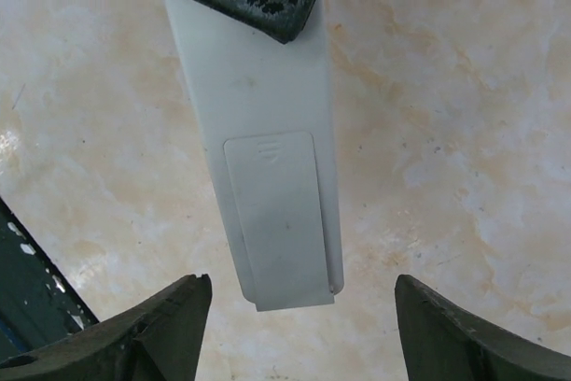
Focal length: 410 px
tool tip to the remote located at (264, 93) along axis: 0.7 centimeters.
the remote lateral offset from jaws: 0.7 centimeters left.
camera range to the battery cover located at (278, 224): 11.9 centimeters.
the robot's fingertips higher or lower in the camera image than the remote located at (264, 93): Lower.
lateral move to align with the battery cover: 0.5 centimeters left.
